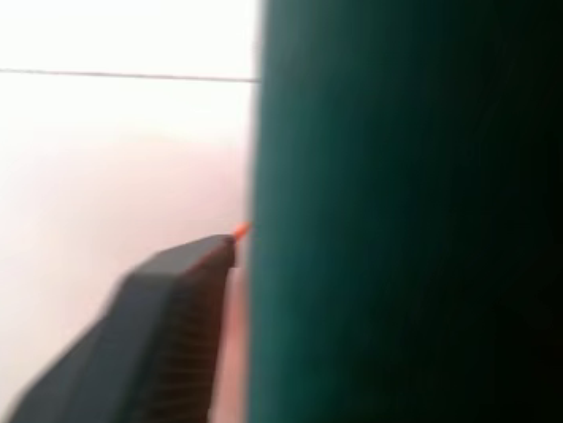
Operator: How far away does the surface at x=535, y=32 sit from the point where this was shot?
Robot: 0.04 m
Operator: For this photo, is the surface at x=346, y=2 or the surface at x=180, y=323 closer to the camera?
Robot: The surface at x=346, y=2
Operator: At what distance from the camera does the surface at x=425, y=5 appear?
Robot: 0.05 m
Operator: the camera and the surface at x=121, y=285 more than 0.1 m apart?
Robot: Nope
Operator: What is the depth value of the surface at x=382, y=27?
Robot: 0.05 m
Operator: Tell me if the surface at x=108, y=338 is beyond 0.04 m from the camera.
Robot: Yep
